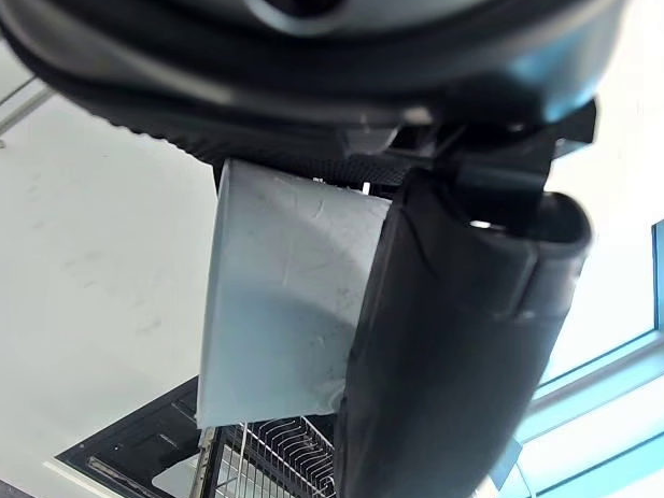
Prompt: In terms of distance to the camera, which is greater: the point at column 299, row 347 or the point at column 521, row 386?
Response: The point at column 299, row 347.

Prompt: At what distance from the camera does the point at column 396, row 388 appear, in mm?
Response: About 61 mm.

Prompt: What's the as-the-crow-flies distance from the point at column 396, row 388 to the point at column 286, row 239, in mm?
Response: About 44 mm.

Prompt: Need to know if the point at column 230, row 90 is further from the camera than the point at column 266, row 159. Answer yes or no.
Response: No.

Prompt: What distance separates the point at column 266, row 159 from the point at column 230, row 90, in mm?
Response: About 33 mm.

Prompt: Is the point at column 479, row 432 out past 100 mm from the camera? Answer yes or no.
Response: No.

